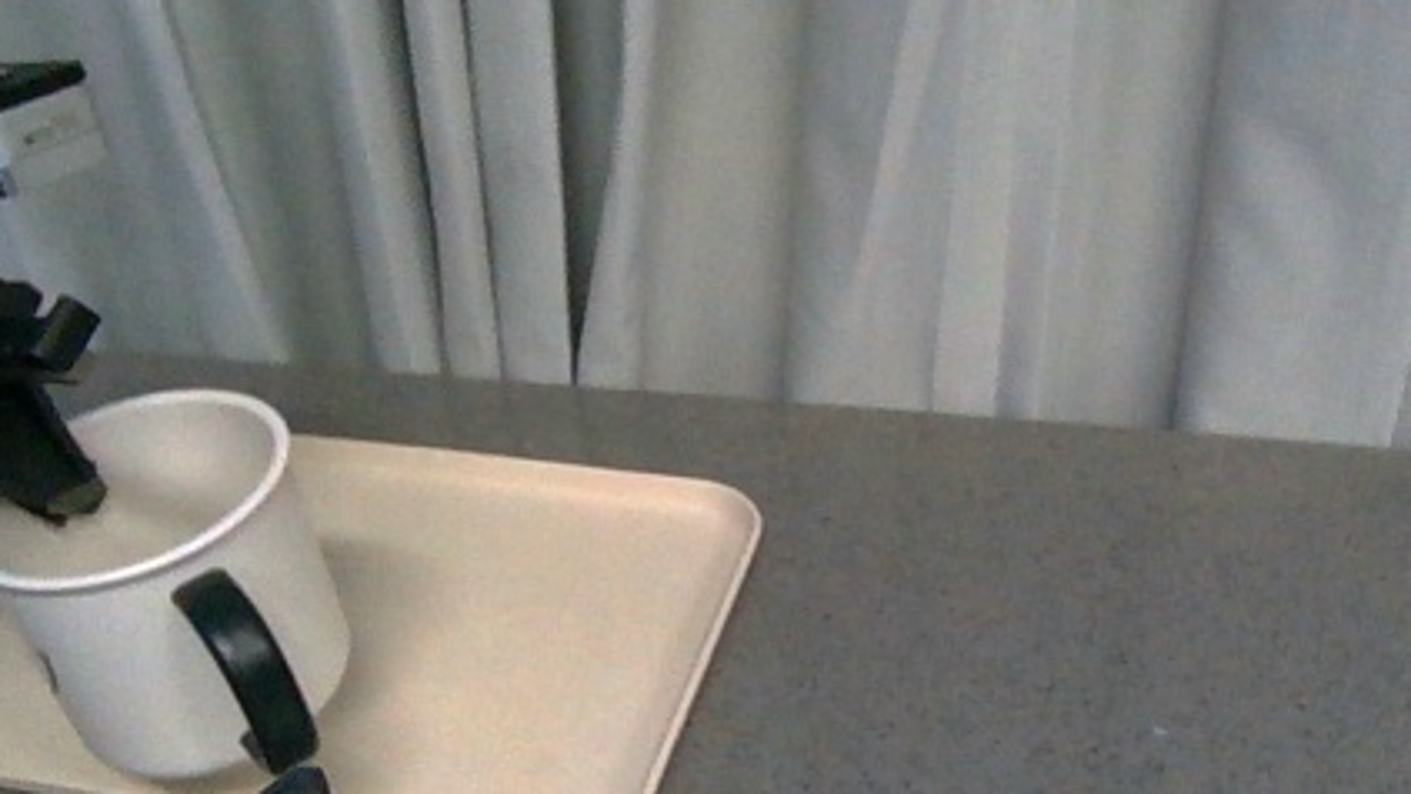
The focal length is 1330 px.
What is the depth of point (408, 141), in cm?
63.2
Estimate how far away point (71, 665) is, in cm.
39.3
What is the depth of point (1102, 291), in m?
0.63
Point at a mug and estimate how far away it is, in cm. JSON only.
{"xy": [181, 615], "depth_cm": 38.2}
